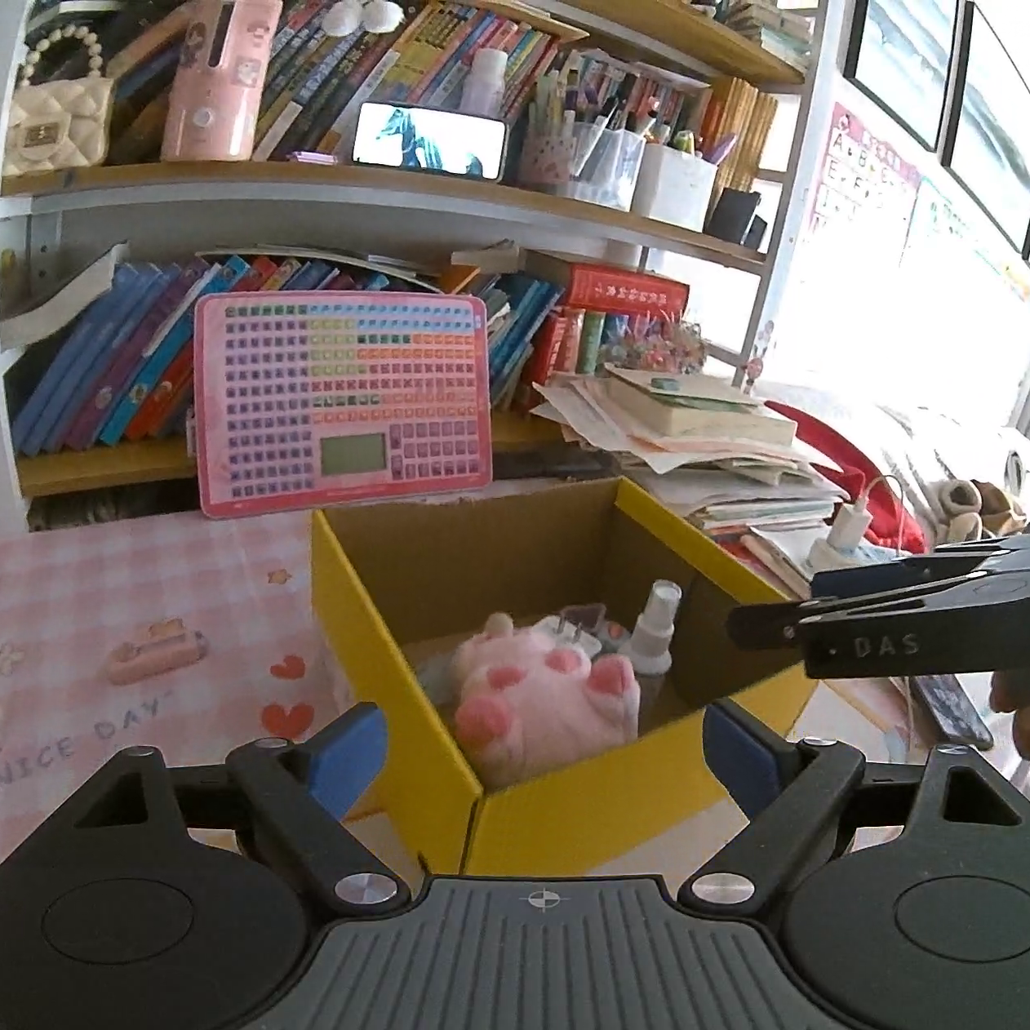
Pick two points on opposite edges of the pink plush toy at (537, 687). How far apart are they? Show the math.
Real size ≈ 7.8 cm
Edges: (454, 717), (625, 657)
Size in the image = √((625 - 454)² + (717 - 657)²) = 181 px
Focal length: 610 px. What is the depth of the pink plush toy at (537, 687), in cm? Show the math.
Depth = focal length · real size / size in the image = 610 · 7.8 / 181 = 26.3 cm
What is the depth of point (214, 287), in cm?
49.5
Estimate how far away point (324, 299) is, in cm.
53.8
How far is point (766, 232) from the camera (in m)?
0.74
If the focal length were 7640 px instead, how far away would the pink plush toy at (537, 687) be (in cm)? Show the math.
Depth = focal length · real size / size in the image = 7640 · 7.8 / 181 = 329.2 cm
